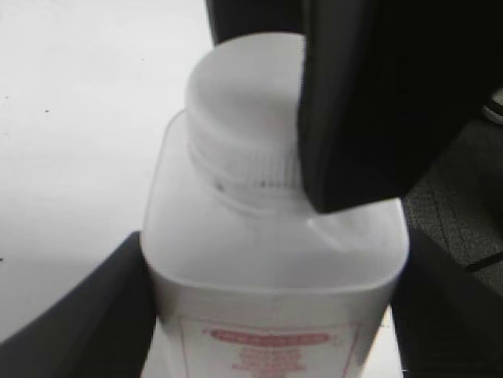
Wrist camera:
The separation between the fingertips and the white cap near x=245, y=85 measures 5 centimeters.
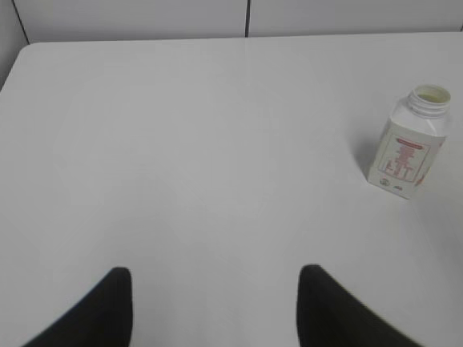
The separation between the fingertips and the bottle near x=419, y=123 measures 34 centimeters.
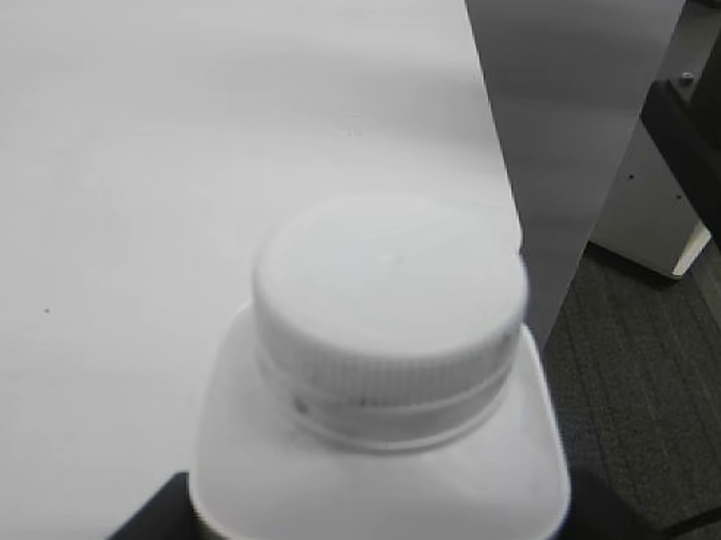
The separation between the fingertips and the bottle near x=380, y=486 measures 2 centimeters.
